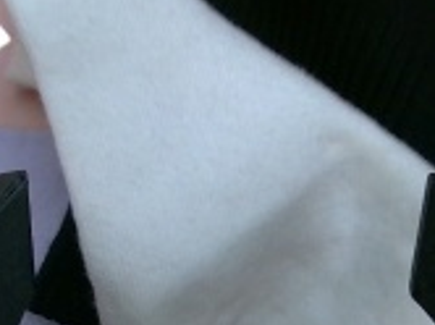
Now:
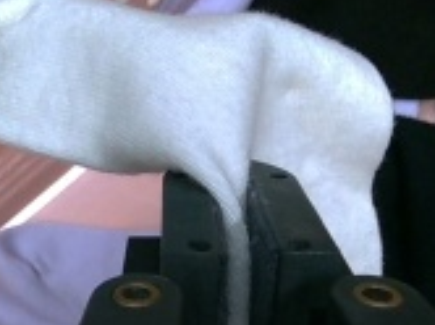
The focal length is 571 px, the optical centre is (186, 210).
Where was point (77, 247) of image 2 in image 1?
out of view
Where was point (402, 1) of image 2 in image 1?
out of view
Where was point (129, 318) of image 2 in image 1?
on the gripper
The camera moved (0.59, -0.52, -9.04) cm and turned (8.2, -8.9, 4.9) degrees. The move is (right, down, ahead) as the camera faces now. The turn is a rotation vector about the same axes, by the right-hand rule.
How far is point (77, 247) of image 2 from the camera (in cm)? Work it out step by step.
In image 1: out of view, so can't triangulate
Depth by eye ≈ 23.5 cm
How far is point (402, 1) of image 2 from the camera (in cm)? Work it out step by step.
In image 1: out of view, so can't triangulate
Depth by eye ≈ 24.6 cm
